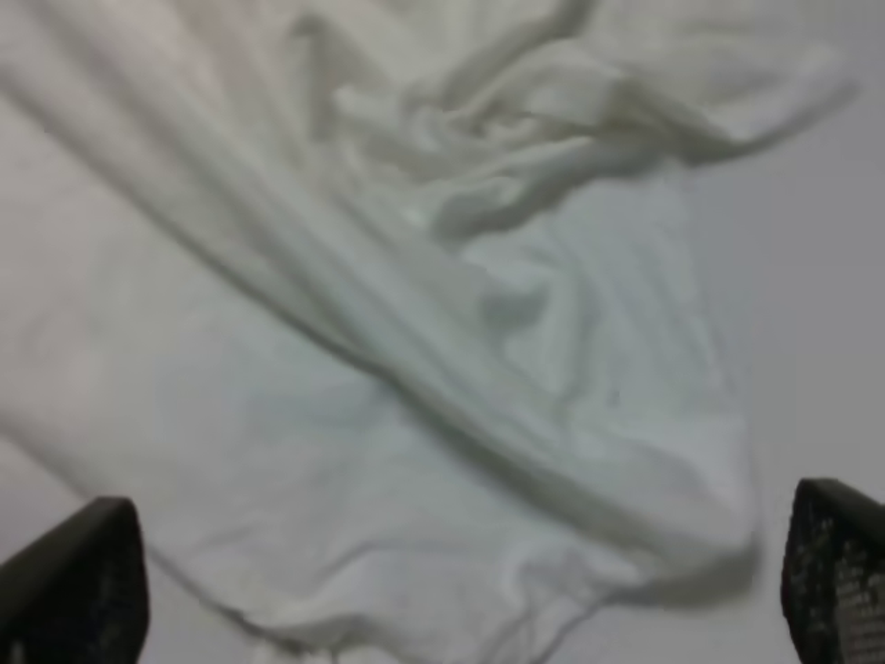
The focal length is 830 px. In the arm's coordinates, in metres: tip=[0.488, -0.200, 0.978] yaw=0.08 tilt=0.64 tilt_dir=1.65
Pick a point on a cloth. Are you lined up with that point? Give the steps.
Cloth: pixel (440, 421)
Going straight down, the gripper lands at: (452, 551)
Gap right in the image ≈ -0.005 m
Gap up in the image ≈ 0.055 m
Image right, in the arm's axes = (cos(yaw), sin(yaw)) = (cos(0.08), sin(0.08)) = (0.997, 0.080)
Image up, in the arm's axes = (-sin(yaw), cos(yaw)) = (-0.080, 0.997)
Move = gap right · image right + gap up · image up = -0.005 · (0.997, 0.080) + 0.055 · (-0.080, 0.997) = (-0.009, 0.054) m
New position = tip + move = (0.488, -0.200) + (-0.009, 0.054) = (0.479, -0.146) m
Length of the move = √((-0.009)² + 0.054²) = 0.055 m
Lined up (within 0.02 m)? 0.055 ≥ 0.02, so no
